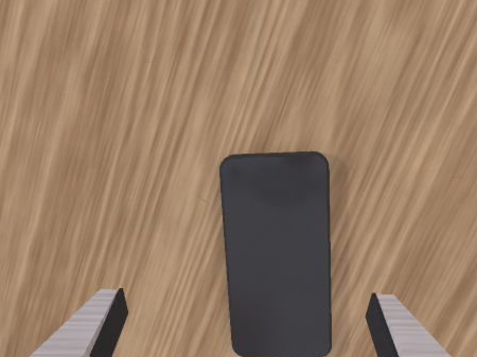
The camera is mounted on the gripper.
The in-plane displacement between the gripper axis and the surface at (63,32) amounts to 13 centimeters to the left and 6 centimeters up.
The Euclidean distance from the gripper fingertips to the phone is 12 centimeters.
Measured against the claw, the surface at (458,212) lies right.
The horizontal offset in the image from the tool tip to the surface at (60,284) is 15 centimeters to the left.
